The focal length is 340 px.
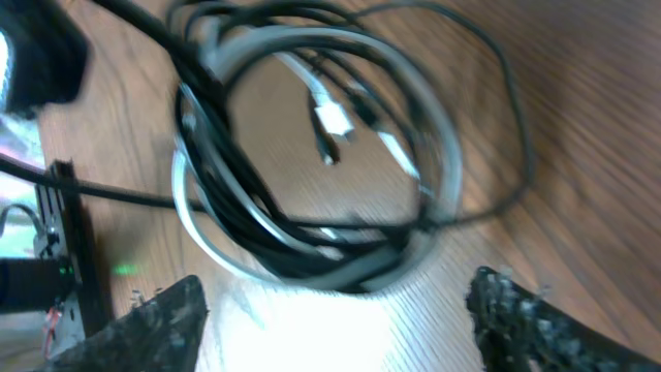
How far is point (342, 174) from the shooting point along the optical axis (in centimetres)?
28.9

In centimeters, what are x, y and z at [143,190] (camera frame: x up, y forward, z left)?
(-0.8, 41.7, 23.1)

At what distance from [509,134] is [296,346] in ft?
0.756

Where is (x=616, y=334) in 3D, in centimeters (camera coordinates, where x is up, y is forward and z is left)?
(-8.4, 18.6, -16.1)

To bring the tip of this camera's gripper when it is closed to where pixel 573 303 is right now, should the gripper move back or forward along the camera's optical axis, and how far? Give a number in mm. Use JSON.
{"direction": "forward", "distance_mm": 102}

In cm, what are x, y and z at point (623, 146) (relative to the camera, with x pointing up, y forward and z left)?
(2.3, 20.2, -18.0)

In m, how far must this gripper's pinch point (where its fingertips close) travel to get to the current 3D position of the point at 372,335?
0.174

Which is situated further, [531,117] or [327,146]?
[327,146]

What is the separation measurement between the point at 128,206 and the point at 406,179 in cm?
35.6

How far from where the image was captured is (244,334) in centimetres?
30.0

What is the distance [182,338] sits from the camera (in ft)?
0.273

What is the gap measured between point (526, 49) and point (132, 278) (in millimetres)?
452

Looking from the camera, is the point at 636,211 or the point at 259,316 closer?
the point at 636,211

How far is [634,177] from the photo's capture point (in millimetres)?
197

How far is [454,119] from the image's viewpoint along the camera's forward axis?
0.833 feet

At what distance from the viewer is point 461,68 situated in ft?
0.852

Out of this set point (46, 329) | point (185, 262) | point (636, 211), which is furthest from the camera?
point (46, 329)

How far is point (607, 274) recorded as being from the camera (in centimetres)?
19.3

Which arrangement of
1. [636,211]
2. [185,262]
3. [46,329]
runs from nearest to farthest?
[636,211]
[185,262]
[46,329]

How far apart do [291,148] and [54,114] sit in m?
0.537

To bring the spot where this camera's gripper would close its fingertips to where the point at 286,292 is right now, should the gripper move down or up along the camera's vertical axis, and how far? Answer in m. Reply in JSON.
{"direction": "down", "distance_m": 0.059}

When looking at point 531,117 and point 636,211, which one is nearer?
point 636,211

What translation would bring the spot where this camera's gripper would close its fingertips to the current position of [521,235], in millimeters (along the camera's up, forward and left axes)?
(2, 122, -126)

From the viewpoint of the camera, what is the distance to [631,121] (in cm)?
20.3

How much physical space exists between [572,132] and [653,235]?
0.072 metres

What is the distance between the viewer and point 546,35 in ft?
0.774

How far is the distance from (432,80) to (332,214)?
0.137 m
